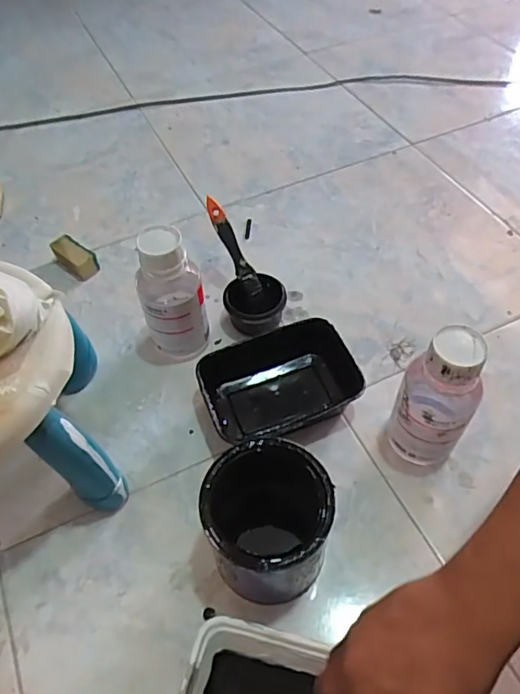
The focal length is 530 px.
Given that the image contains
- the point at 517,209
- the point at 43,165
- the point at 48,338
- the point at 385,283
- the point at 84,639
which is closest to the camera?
the point at 48,338

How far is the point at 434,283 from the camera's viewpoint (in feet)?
2.373

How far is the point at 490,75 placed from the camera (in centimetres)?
106.2

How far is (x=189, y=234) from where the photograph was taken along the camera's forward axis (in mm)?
807

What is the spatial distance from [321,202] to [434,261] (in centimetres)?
20.6

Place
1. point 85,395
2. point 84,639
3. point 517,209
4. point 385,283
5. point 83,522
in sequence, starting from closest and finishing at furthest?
point 84,639
point 83,522
point 85,395
point 385,283
point 517,209

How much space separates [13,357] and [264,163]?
610 millimetres

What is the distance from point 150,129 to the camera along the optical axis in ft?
3.181

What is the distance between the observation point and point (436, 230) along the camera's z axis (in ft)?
2.624

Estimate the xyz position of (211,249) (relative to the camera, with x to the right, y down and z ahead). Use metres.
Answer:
(-0.072, -0.143, 0.778)

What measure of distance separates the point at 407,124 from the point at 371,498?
73.1 cm

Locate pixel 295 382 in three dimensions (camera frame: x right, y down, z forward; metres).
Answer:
(0.043, 0.042, 0.638)

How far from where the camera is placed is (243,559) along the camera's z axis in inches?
15.87

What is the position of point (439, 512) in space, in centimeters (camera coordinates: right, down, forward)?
(18.5, 17.0, 54.6)

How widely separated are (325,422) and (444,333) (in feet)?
0.637

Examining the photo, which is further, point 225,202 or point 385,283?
point 225,202

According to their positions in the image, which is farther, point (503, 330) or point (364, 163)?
point (364, 163)

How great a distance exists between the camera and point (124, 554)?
0.530 meters

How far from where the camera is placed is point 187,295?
65.0 cm

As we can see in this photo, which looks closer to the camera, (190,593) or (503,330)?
(190,593)

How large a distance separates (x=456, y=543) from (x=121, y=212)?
0.661 meters

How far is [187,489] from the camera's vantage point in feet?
1.860

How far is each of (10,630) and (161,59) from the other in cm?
112.5
